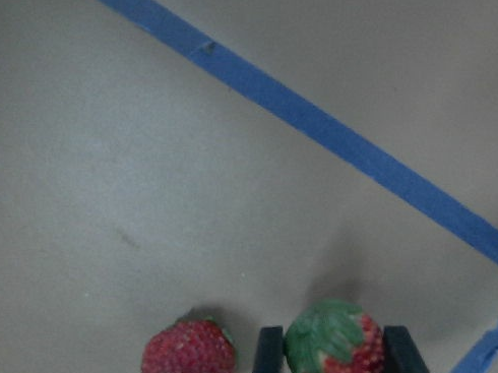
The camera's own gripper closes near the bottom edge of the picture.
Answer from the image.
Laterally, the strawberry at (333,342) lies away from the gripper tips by 0.2 centimetres left.
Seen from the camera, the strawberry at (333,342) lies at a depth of 13.5 centimetres.
